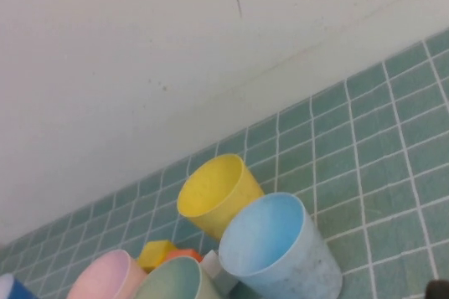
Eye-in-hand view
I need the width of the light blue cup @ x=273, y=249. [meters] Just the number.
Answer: 0.068
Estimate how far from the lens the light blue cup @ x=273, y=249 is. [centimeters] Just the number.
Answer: 44.2
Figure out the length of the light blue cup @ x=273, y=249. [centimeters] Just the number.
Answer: 10.5
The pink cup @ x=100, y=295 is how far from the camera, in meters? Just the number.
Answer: 0.478
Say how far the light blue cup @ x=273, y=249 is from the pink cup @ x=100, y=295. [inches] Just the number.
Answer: 6.7
